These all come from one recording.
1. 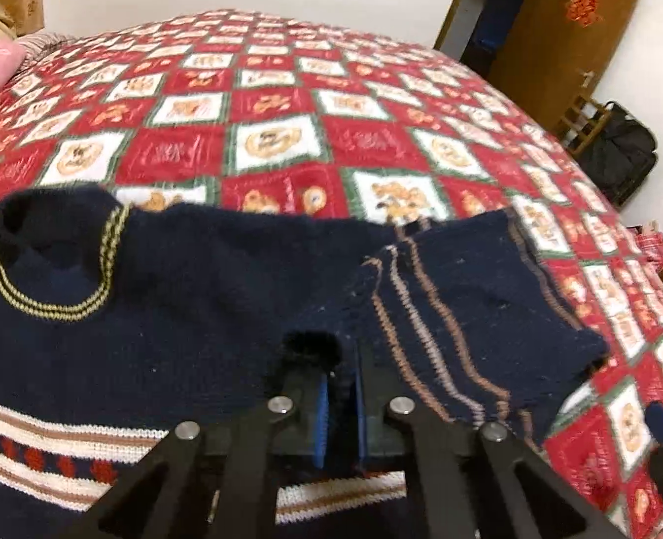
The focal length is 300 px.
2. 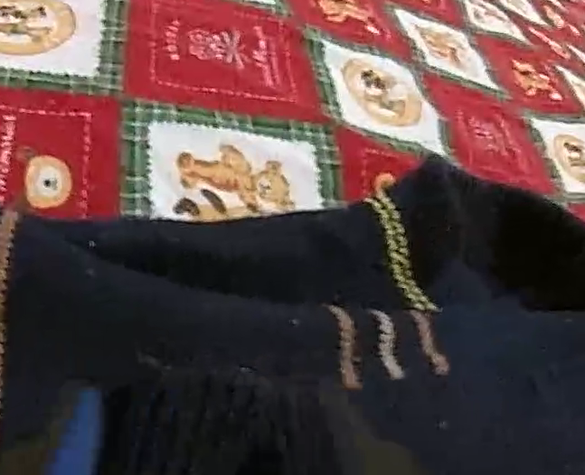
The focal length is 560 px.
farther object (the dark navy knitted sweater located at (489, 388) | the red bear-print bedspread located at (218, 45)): the red bear-print bedspread
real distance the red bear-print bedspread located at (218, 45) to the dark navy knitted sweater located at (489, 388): 0.205m
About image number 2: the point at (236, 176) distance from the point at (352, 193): 0.055m
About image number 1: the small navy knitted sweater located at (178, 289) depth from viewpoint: 0.137m
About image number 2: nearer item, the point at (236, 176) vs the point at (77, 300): the point at (77, 300)
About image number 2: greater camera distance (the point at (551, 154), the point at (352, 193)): the point at (551, 154)
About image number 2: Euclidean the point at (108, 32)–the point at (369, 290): 0.171m
